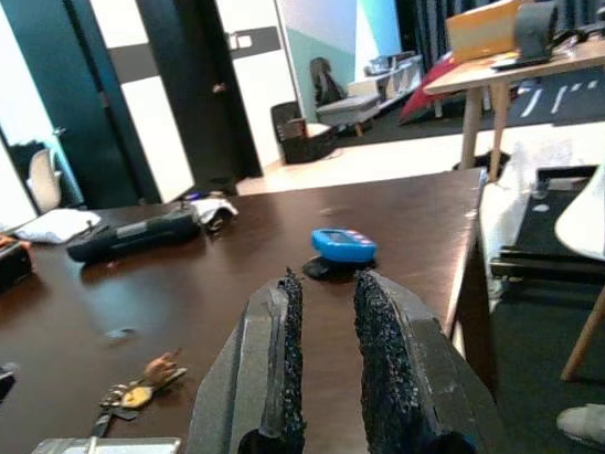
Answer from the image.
Q: How far into the scene is pixel column 229, row 215, counting from the camera?
A: 0.735 metres
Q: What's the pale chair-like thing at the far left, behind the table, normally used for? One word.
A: Sitting
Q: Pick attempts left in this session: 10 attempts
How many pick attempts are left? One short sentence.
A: There are 10 attempts left.
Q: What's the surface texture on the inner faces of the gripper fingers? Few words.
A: rough, black and bumpy
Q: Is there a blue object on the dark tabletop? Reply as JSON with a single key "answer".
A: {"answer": "yes"}
Q: How far into the scene is the keys at column 137, row 396, counting from the camera?
A: 0.349 metres
Q: What is the depth value of pixel column 29, row 228?
A: 0.907 metres
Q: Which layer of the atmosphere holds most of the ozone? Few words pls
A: the stratosphere
